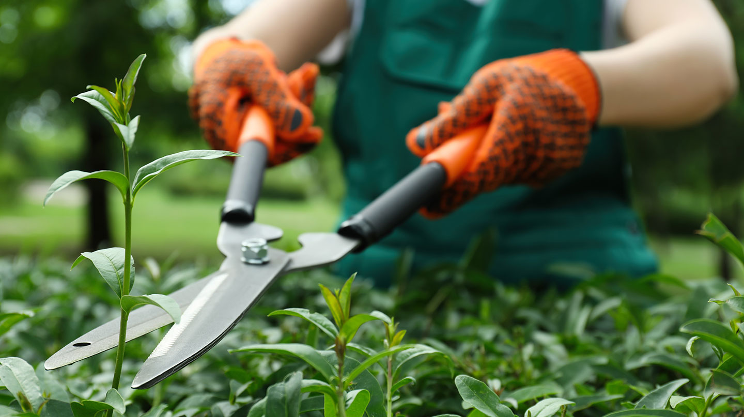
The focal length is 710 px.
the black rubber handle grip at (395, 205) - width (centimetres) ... 3.0
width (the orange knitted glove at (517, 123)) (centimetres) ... 12.9
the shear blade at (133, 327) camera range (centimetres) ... 46.2
